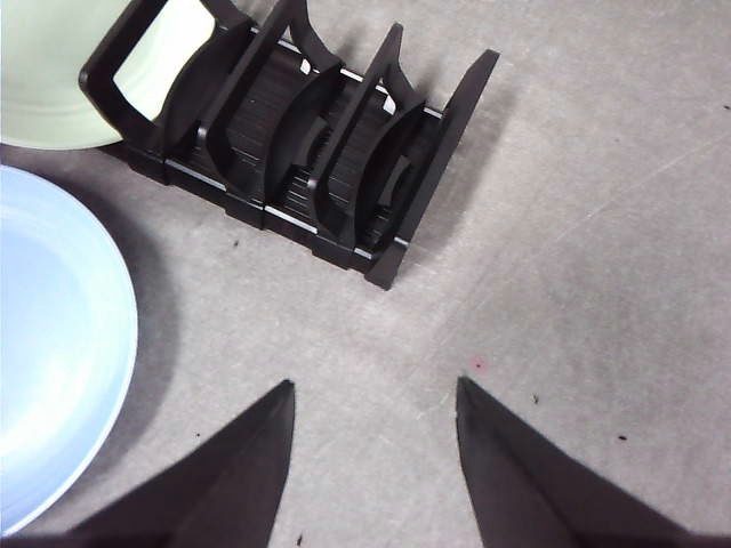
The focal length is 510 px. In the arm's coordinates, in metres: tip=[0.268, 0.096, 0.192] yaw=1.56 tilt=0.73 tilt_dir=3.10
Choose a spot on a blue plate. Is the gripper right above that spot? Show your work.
Blue plate: pixel (66, 305)
Going straight down, the gripper lands at: (362, 434)
Gap right in the image ≈ -0.163 m
Gap up in the image ≈ 0.063 m
Image right, in the arm's axes = (cos(yaw), sin(yaw)) = (cos(1.56), sin(1.56)) = (0.011, 1.000)
Image up, in the arm's axes = (-sin(yaw), cos(yaw)) = (-1.000, 0.011)
Move = gap right × image right + gap up × image up = -0.163 × (0.011, 1.000) + 0.063 × (-1.000, 0.011) = (-0.065, -0.162) m
New position = tip + move = (0.268, 0.096) + (-0.065, -0.162) = (0.203, -0.066) m
Distance to move = √((-0.065)² + (-0.162)²) = 0.175 m
Lined up (within 0.02 m)? 0.175 ≥ 0.02, so no
